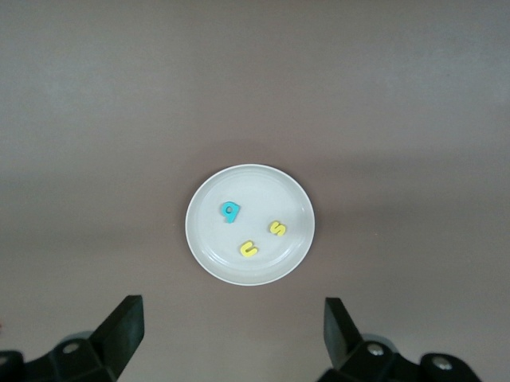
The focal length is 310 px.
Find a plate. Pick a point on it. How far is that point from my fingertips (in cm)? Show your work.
Where the fingertips would meet: at (236, 304), depth ≈ 16.4 cm
Plate: at (250, 220), depth ≈ 49.0 cm
Forward = object depth - fingertip depth = 49.0 - 16.4 = 32.6 cm
Right of the fingertips ≈ 0.1 cm
Down from the fingertips ≈ -1.4 cm
Total distance = √(forward² + right² + down²) = √(32.6² + 0.1² + (-1.4)²) = 32.6 cm
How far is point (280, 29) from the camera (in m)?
0.429
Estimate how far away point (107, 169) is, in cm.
46.4
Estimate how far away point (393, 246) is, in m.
0.518
